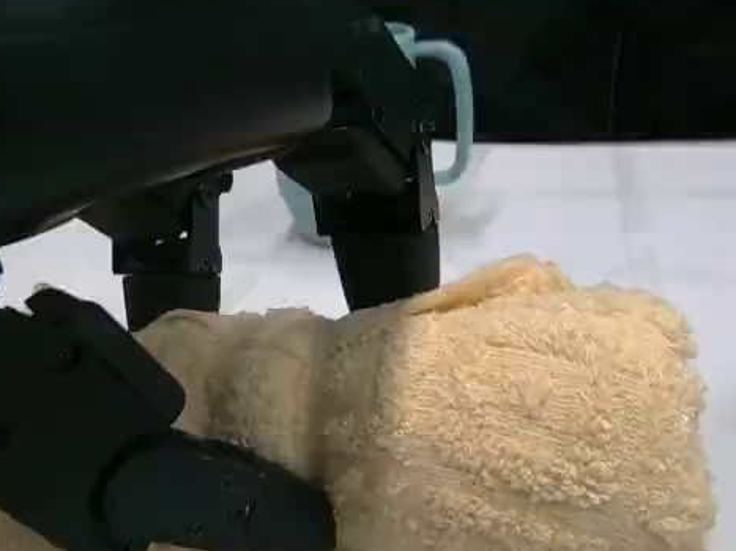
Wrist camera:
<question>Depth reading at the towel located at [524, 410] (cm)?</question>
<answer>11.0</answer>
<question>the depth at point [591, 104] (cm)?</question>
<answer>69.1</answer>
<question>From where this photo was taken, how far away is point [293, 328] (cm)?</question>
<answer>12.6</answer>
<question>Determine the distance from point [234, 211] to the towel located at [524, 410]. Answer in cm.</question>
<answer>31.6</answer>
